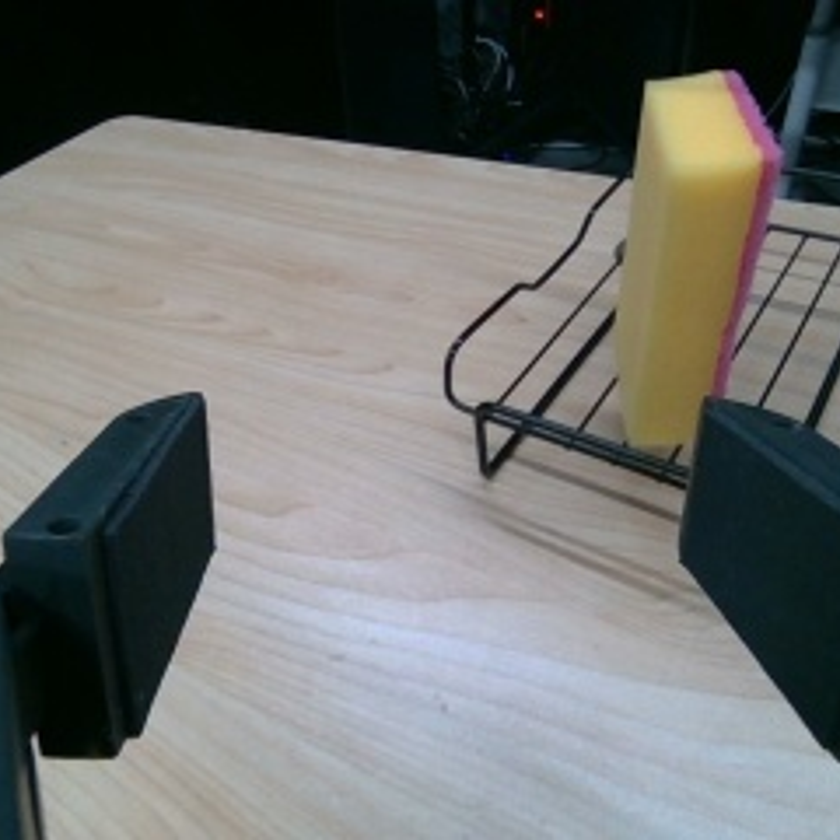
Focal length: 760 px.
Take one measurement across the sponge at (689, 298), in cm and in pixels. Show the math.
Real size ≈ 12.4 cm
Edge pixels: (672, 443), (718, 71)
Apparent size = √((718 - 672)² + (443 - 71)²) = 375 px
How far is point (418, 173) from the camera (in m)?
0.56
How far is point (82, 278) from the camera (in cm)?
50.7
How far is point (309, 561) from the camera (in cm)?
30.5
